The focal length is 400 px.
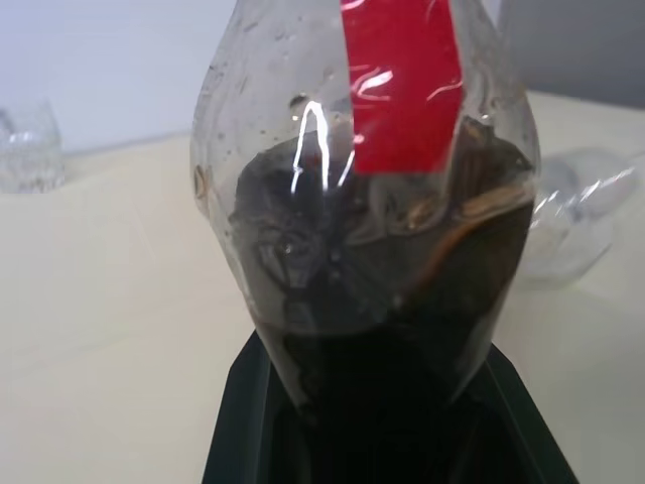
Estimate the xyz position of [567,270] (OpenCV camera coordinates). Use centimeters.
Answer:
(15.1, 1.7, 24.9)

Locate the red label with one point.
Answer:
(400, 87)

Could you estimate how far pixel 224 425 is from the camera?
0.06 metres

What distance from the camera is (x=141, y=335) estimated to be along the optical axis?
221mm

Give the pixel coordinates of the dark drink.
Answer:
(383, 272)

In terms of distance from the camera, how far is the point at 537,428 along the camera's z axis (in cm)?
6.1

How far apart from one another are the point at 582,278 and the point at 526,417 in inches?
8.66

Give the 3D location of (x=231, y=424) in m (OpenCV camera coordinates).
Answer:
(-0.014, 0.027, 0.060)

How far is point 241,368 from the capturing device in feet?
0.23

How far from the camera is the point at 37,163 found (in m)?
0.40

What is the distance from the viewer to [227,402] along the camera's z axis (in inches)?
2.51

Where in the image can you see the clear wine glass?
[576,207]

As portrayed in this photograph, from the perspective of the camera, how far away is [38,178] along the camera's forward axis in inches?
15.98

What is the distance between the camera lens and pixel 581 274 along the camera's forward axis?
246mm
